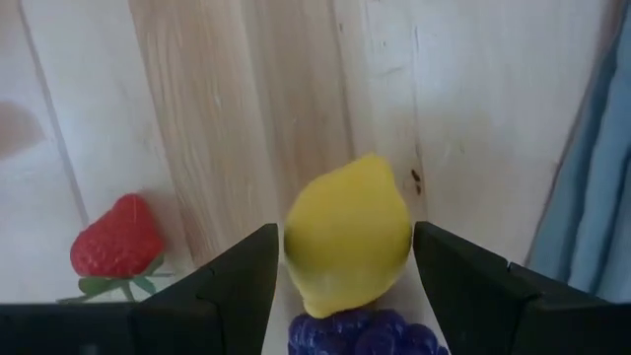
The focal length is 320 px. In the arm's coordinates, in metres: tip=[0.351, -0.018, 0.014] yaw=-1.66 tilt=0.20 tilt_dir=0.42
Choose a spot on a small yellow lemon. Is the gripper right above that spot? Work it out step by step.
Small yellow lemon: at (347, 234)
Going straight down, the gripper lands at: (348, 233)
Gap right in the image ~ -0.001 m
Gap up in the image ~ 0.006 m
Image right, in the arm's axes = (cos(yaw), sin(yaw)) = (cos(-1.66), sin(-1.66)) = (-0.089, -0.996)
Image up, in the arm's axes = (-sin(yaw), cos(yaw)) = (0.996, -0.089)
Move = gap right * image right + gap up * image up = -0.001 * (-0.089, -0.996) + 0.006 * (0.996, -0.089) = (0.006, 0.000) m
Target = tip + move = (0.351, -0.018) + (0.006, 0.000) = (0.357, -0.018) m
Distance to move = sqrt(0.006**2 + 0.000**2) = 0.006 m
Lined up (within 0.02 m)? 0.006 < 0.02, so yes
